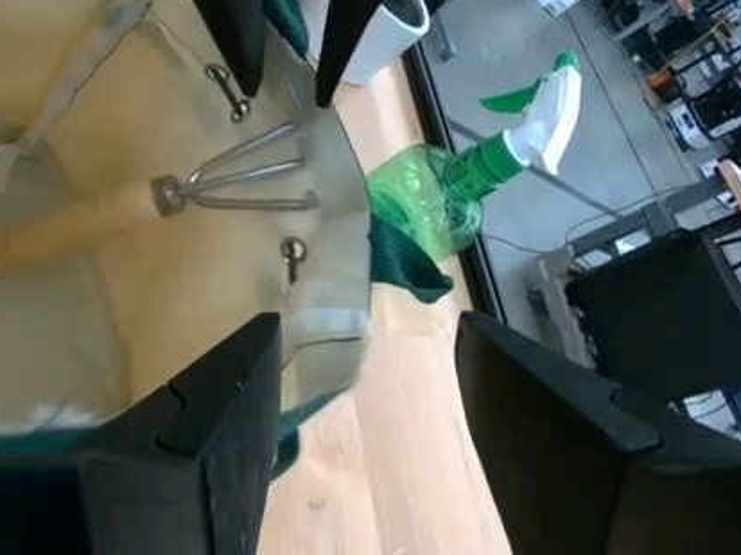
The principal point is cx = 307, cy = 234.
Question: from the fingertips to the bottle, what's the x, y, z offset in cm? axes are x right, y down, z forward.
Answer: (7.6, -5.5, 30.1)

Question: Where in 3D space is the wooden tool handle, relative to the camera? Use the camera axes x right, y down, z forward and give the answer in cm.
Answer: (-12.4, 0.5, 23.6)

